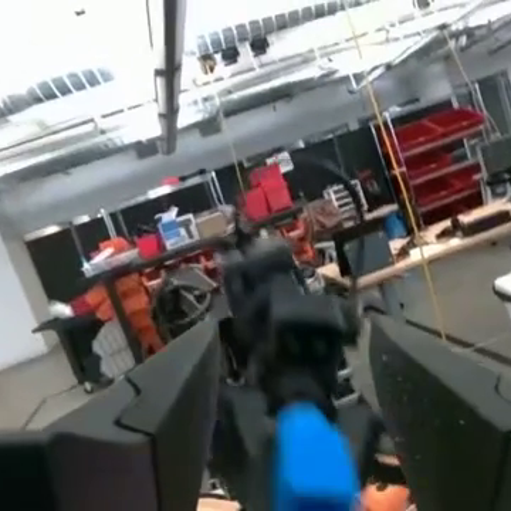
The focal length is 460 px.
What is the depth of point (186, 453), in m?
0.07
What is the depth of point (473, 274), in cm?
406.6
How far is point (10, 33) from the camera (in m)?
3.13
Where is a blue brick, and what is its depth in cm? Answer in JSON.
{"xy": [307, 454], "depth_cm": 21.7}
